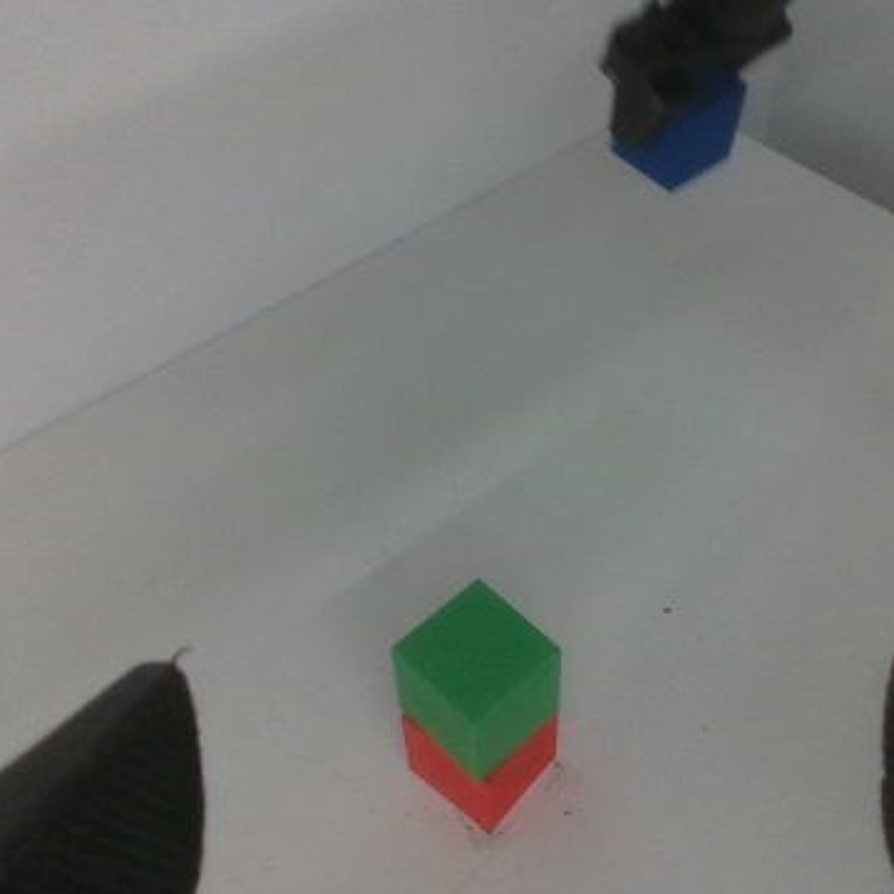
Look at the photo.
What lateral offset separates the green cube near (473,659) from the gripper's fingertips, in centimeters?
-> left 1.6 cm
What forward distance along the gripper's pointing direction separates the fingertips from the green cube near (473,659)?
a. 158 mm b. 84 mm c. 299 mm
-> c.
